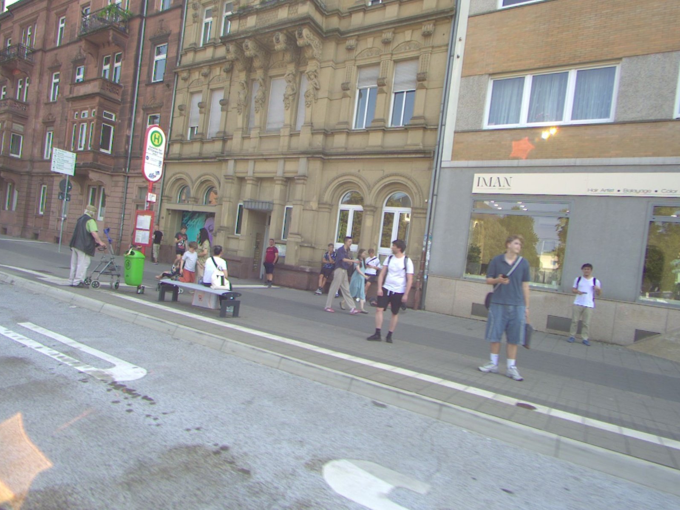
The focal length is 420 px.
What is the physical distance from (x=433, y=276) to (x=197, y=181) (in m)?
11.8

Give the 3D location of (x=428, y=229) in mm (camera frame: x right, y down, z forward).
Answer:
(2764, -757, 13227)

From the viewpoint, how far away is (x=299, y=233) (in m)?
15.4

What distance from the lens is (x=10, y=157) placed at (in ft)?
89.2

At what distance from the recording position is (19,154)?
27724mm

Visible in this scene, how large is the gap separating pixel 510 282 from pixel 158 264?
17.0 m

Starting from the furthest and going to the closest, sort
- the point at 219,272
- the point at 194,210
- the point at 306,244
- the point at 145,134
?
the point at 194,210, the point at 306,244, the point at 145,134, the point at 219,272

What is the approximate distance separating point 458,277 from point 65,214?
80.3 ft

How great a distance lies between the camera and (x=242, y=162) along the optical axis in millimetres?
17215

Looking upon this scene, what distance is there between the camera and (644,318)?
10260 mm

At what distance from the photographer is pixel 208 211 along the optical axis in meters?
18.5

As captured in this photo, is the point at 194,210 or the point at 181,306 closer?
the point at 181,306

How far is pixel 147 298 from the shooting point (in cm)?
865

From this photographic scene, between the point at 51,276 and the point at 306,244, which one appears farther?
the point at 306,244

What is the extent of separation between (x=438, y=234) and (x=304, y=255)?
4886 millimetres

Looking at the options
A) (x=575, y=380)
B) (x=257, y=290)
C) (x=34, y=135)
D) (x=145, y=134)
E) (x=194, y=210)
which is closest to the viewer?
(x=575, y=380)

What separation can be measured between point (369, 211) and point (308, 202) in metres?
2.38

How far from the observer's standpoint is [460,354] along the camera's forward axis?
7256 mm

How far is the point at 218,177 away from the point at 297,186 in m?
4.79

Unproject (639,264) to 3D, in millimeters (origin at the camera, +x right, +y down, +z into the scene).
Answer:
(7314, 226, 10447)

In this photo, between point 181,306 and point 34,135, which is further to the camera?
point 34,135

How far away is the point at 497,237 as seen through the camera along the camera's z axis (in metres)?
17.6

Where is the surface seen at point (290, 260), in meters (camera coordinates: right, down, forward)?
(-1.81, 0.19, 15.30)
